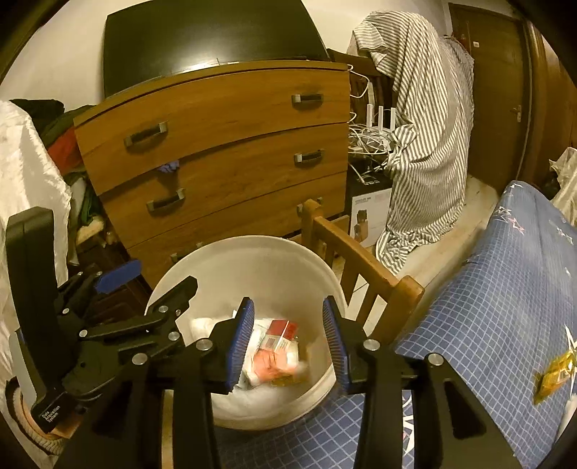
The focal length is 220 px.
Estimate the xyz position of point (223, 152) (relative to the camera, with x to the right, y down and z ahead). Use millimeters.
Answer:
(-165, -239, 515)

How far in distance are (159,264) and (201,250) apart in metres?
0.390

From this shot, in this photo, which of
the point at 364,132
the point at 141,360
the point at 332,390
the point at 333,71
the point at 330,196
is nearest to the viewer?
the point at 141,360

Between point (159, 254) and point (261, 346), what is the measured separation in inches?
16.59

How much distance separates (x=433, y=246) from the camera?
3.385ft

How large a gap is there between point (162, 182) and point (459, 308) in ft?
2.121

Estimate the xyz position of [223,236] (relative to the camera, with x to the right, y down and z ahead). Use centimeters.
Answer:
(-20.0, -3.0, 66.4)

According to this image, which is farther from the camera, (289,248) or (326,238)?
(326,238)

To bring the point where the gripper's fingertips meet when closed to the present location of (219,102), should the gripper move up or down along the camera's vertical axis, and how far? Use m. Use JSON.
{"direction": "up", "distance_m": 0.377}

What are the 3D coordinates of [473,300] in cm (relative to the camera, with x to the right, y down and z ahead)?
(26.7, 7.9, 22.9)

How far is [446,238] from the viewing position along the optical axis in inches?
42.03

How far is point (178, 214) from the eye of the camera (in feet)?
1.788

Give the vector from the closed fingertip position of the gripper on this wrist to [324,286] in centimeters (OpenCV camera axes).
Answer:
(4.4, 1.4, 14.3)

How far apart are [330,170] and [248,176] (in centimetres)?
29.5

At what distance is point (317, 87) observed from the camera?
519mm

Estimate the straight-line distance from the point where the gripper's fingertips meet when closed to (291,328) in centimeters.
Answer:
25.2

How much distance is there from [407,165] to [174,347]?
1.010m

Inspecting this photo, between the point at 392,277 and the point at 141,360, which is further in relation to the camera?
the point at 392,277

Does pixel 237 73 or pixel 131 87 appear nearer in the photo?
pixel 131 87

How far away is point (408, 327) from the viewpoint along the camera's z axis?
252 millimetres

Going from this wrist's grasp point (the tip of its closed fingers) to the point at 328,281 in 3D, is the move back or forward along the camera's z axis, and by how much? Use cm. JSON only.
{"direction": "forward", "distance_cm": 13.2}

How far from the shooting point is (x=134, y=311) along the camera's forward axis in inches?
24.92

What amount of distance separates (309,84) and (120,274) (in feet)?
2.069

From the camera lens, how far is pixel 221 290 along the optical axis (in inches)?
13.88

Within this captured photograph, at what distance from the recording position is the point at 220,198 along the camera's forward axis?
58.8cm

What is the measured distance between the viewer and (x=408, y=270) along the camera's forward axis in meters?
0.944

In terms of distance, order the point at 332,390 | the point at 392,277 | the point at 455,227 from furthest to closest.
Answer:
the point at 455,227, the point at 392,277, the point at 332,390
